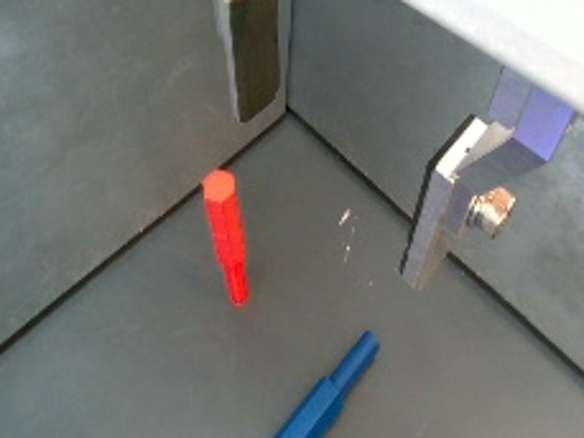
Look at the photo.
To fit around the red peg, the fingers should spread 0.021 m.
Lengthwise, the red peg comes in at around 0.100 m.
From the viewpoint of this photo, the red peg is 0.276 m away.
